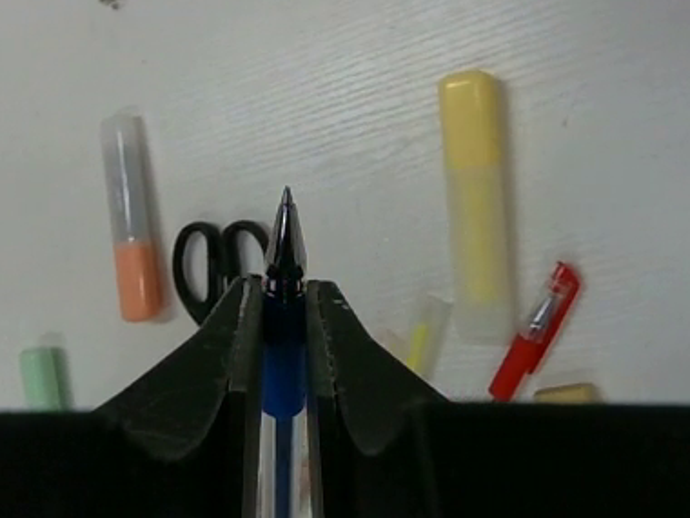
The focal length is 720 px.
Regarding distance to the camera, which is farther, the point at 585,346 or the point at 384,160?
the point at 384,160

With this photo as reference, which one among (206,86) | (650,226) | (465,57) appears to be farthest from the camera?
(206,86)

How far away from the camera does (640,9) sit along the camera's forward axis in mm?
288

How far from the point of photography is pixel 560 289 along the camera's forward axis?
30.7cm

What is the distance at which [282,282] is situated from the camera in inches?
5.54

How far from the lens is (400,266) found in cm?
34.3

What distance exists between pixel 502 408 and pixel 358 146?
1.036 ft

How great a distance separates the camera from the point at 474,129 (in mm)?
305

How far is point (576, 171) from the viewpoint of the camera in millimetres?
305

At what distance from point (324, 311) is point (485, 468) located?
8.9 centimetres

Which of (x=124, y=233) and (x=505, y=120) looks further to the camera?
(x=124, y=233)

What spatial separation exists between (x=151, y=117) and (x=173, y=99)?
0.72 inches

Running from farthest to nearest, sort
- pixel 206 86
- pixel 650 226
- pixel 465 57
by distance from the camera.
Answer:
pixel 206 86, pixel 465 57, pixel 650 226

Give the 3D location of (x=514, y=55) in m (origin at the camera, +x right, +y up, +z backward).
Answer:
(0.073, 0.088, -0.310)

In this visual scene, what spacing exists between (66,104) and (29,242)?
3.70 inches

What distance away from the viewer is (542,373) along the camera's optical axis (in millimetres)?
320

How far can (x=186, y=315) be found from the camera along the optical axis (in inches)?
15.73

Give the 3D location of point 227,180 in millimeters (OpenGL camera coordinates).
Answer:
(-63, 42, -379)

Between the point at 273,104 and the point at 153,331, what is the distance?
150mm

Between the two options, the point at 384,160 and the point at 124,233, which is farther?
the point at 124,233

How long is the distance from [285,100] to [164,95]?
0.080 metres

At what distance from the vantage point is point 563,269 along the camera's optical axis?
305 mm

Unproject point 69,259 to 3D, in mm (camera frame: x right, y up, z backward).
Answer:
(-171, 0, -435)
